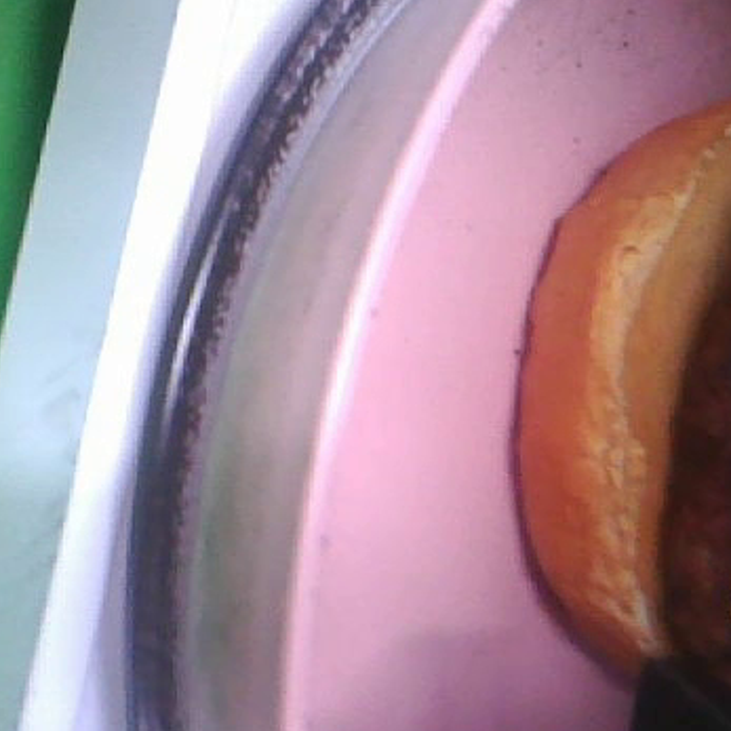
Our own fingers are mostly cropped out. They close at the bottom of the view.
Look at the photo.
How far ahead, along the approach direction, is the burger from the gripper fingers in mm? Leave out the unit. 39
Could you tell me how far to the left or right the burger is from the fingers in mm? right 65
